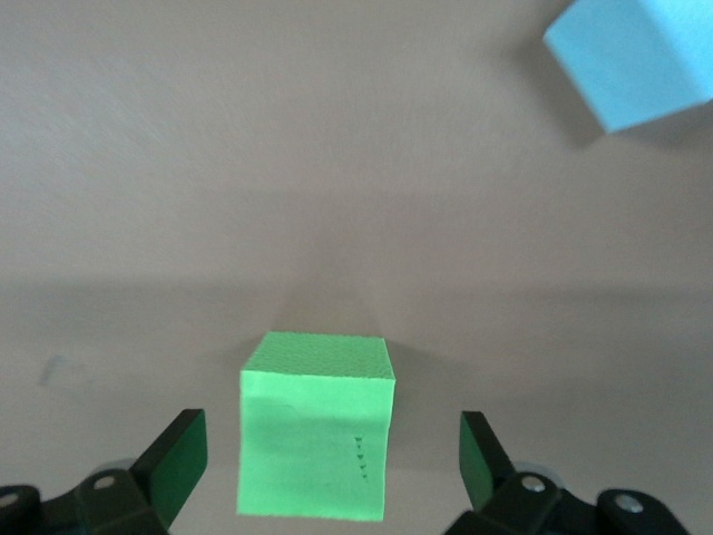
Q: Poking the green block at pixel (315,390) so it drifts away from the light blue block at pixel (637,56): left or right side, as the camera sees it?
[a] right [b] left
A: a
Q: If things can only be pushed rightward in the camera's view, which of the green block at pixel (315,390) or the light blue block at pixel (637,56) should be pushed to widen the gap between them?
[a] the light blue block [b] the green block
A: a
